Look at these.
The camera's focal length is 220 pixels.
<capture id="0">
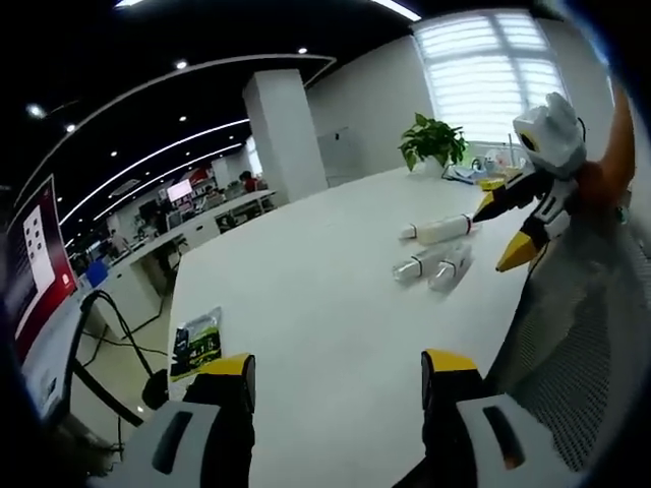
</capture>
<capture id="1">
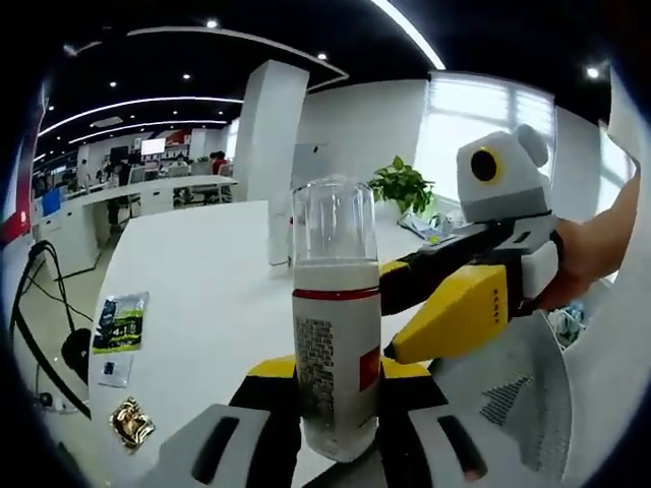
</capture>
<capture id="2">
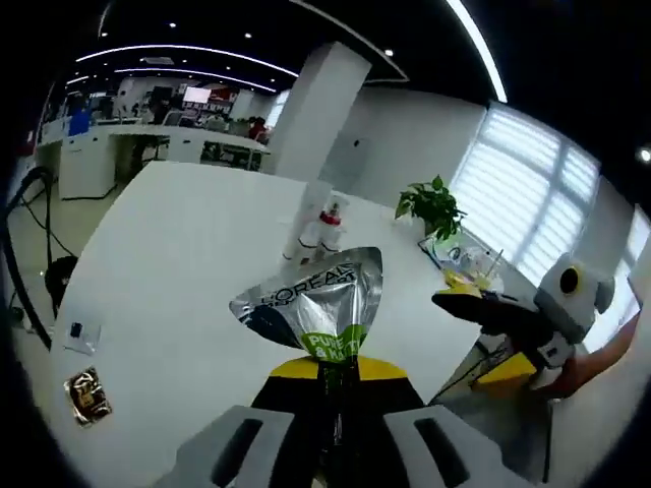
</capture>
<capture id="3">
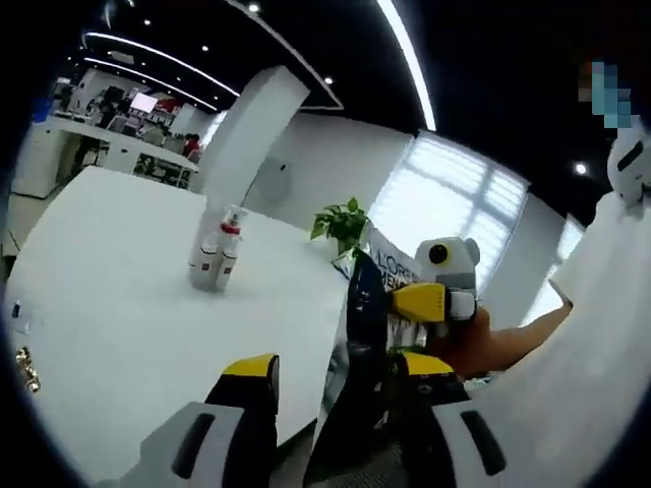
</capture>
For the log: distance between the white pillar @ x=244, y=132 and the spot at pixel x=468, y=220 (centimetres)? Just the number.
301.7
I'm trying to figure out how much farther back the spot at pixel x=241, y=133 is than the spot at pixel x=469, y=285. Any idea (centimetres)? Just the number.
204.0
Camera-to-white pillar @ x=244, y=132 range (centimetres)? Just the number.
225.6
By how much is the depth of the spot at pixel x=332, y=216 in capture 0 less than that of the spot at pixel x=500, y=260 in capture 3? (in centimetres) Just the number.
124.3
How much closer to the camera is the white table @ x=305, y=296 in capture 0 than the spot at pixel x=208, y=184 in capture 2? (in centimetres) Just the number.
27.5
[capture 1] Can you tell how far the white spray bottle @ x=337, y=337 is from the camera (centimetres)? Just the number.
6.7
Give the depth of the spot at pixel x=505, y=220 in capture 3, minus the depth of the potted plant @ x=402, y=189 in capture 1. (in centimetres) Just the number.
94.6
